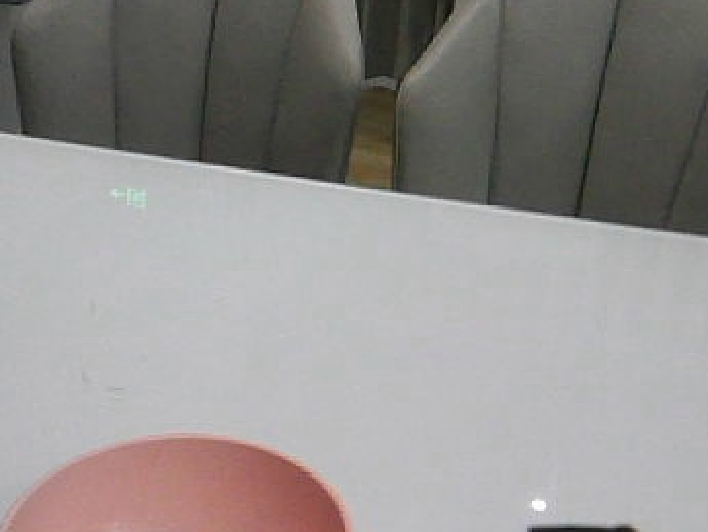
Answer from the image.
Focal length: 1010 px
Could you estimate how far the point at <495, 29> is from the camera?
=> 1291 mm from the camera.
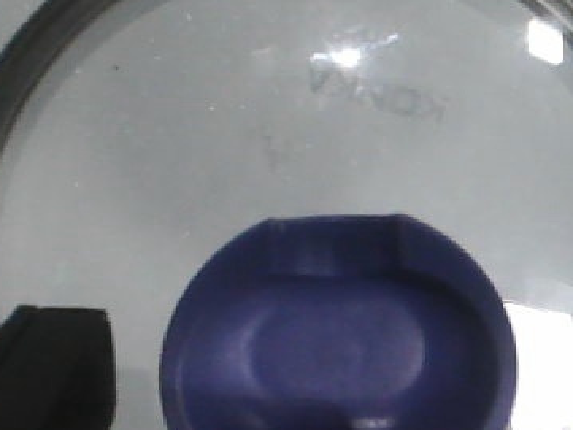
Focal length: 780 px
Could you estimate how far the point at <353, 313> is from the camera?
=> 140 mm from the camera.
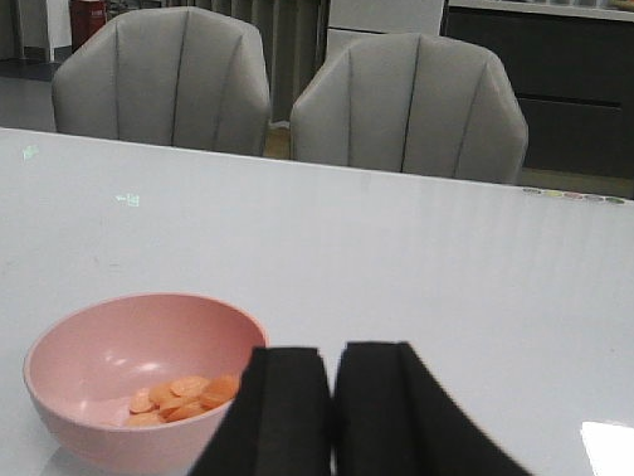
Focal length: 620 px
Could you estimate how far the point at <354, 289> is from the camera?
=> 569 mm from the camera.
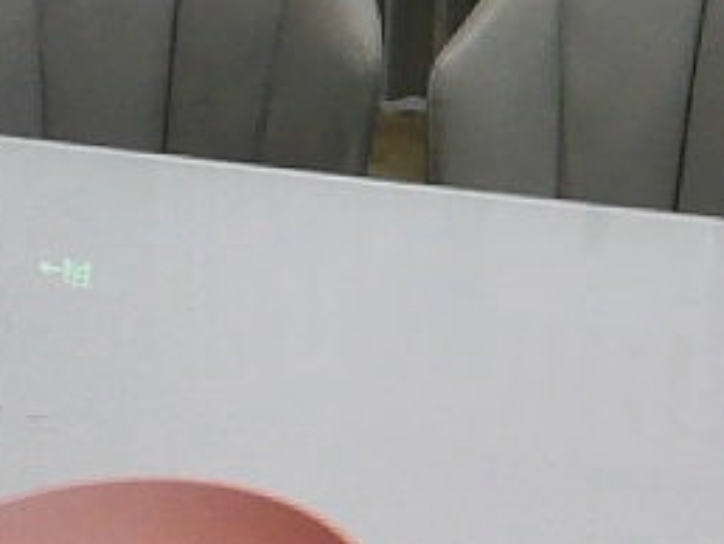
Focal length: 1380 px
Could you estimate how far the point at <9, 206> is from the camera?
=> 848 mm from the camera.
